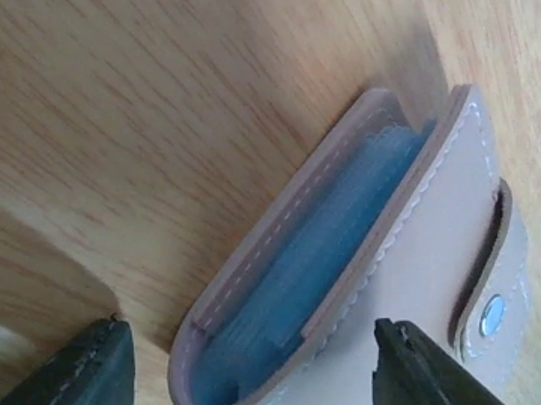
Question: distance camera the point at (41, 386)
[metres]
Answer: It's roughly 0.072 metres from the lens.

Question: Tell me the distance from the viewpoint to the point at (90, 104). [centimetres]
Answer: The point at (90, 104) sits about 7.7 centimetres away.

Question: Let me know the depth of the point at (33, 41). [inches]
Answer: Roughly 2.7 inches.

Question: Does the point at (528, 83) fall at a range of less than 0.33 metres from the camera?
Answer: yes

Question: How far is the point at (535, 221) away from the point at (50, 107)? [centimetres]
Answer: About 18.0 centimetres, straight-line.

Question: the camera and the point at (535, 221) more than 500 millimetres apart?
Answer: no

